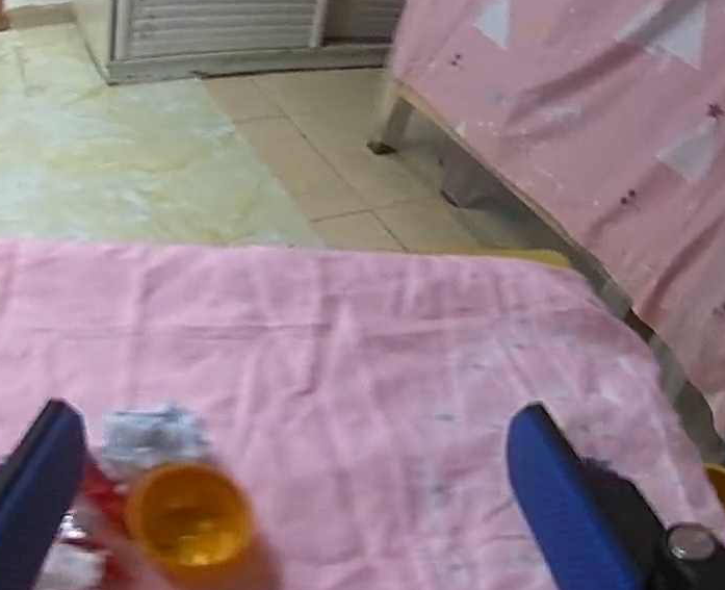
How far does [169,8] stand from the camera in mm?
1811

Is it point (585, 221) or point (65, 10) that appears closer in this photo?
point (585, 221)

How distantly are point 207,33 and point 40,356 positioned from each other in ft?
6.420

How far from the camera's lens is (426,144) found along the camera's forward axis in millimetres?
1996

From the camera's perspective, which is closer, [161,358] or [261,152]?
[161,358]

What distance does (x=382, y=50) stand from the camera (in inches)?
94.12

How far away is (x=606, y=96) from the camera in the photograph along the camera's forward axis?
50.96 inches

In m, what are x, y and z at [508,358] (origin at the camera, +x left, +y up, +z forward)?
(-0.076, -0.033, 0.326)

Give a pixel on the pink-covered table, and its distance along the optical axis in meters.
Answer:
[387,345], 0.310 meters

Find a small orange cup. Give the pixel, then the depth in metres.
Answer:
(190,515), 0.220 metres

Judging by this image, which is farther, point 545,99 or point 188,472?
point 545,99

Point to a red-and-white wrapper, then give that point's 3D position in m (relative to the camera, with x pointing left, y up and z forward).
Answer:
(93, 515), at (0.086, -0.074, 0.188)

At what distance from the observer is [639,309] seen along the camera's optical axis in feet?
4.161

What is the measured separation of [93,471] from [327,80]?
2197mm

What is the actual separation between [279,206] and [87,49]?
106.8 cm

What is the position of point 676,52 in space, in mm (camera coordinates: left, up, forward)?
(-669, 488, 1158)

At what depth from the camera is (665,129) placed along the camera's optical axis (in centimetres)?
121.0

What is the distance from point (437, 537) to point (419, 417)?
59 mm

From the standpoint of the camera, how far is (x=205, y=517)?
221mm

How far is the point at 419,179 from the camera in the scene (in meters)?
1.897
